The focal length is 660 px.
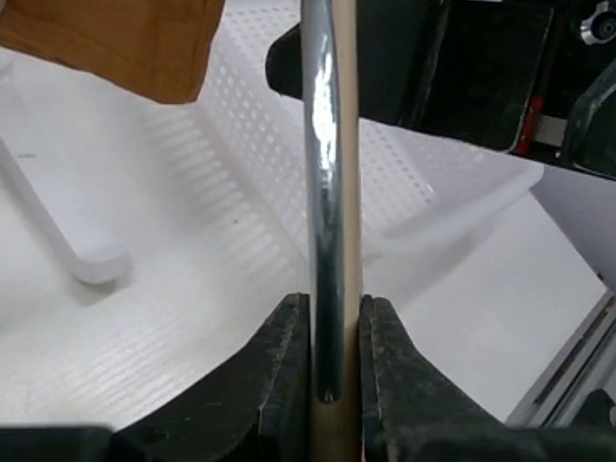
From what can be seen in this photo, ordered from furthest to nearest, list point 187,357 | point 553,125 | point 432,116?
point 187,357
point 432,116
point 553,125

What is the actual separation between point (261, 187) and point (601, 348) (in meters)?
0.403

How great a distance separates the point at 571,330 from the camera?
65.8cm

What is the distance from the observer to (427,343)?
547 millimetres

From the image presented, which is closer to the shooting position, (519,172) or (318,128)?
(318,128)

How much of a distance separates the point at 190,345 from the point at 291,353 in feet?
1.129

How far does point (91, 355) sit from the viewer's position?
0.403 metres

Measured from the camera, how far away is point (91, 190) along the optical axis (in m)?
0.463

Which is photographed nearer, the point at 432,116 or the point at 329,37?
the point at 329,37

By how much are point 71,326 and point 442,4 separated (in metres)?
0.292

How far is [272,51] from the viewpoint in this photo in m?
0.191

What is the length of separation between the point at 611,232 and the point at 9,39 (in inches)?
26.22

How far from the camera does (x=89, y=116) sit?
49.5 centimetres

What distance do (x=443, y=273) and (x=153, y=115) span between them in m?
0.289

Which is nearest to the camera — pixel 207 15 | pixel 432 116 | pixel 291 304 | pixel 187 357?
pixel 291 304

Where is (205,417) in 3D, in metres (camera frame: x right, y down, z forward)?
(-0.013, 0.023, 0.082)

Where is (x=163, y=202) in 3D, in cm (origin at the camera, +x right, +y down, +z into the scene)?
(-10.4, -2.1, 48.8)

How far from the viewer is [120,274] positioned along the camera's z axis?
423 mm

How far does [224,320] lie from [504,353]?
0.274 m

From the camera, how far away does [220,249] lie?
0.491 m

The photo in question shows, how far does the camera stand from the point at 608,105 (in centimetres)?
13.2

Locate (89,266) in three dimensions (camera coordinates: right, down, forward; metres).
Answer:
(-0.132, 0.022, 0.412)

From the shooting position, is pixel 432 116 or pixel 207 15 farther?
pixel 207 15
